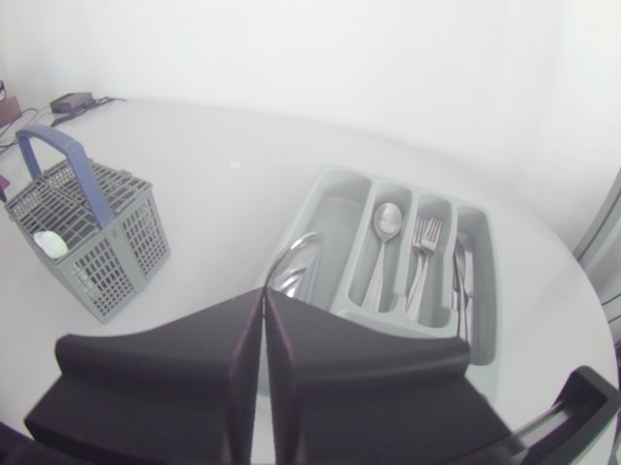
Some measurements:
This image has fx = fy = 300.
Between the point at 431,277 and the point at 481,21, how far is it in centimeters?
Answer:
The real-world distance between the point at 481,21 and the point at 431,277 is approximately 54.0 cm.
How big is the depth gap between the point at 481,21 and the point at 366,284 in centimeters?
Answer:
With the point at 366,284 set to zero depth, the point at 481,21 sits at 5.7 cm.
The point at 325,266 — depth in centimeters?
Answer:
The range from the camera to the point at 325,266 is 38.4 cm.
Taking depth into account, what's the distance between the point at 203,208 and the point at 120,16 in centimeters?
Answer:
Between the point at 203,208 and the point at 120,16, the distance is 86.0 cm.
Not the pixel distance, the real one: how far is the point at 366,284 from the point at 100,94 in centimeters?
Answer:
As the crow flies, the point at 366,284 to the point at 100,94 is 126.8 cm.
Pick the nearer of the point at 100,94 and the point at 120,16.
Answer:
Of the point at 100,94 and the point at 120,16, the one in front from the camera's view is the point at 120,16.
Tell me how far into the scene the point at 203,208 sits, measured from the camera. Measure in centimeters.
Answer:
The point at 203,208 lies at roughly 45.2 cm from the camera.
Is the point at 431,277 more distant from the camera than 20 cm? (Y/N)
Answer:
Y
